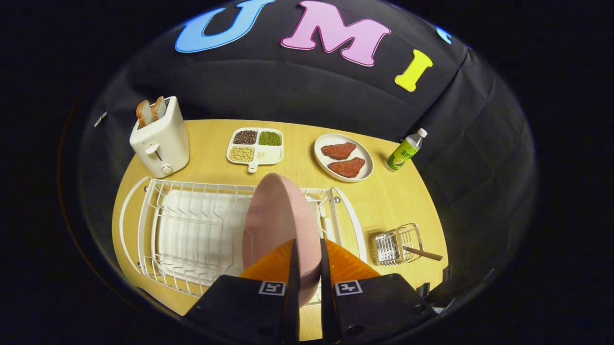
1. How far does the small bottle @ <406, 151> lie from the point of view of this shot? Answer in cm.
Estimated at 44 cm.
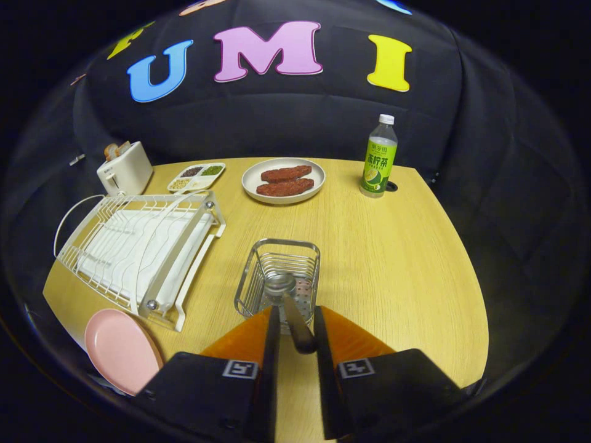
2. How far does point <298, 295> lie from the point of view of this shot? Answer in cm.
Estimated at 25 cm.
